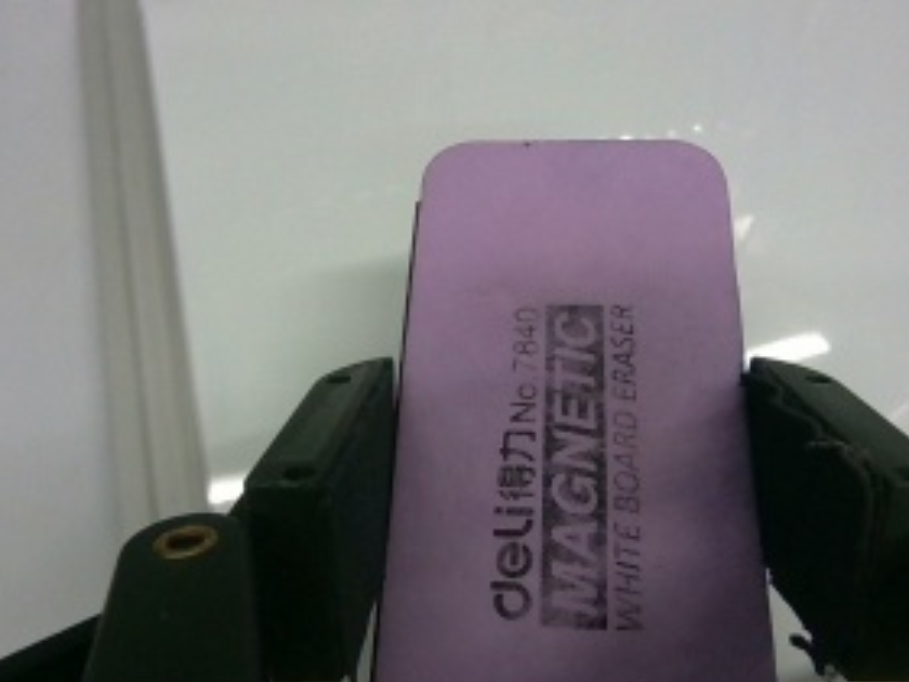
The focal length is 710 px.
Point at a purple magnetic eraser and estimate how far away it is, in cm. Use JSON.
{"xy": [576, 664], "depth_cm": 7.9}
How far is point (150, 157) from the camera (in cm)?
18.3
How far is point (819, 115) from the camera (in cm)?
19.7
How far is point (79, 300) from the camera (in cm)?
16.9
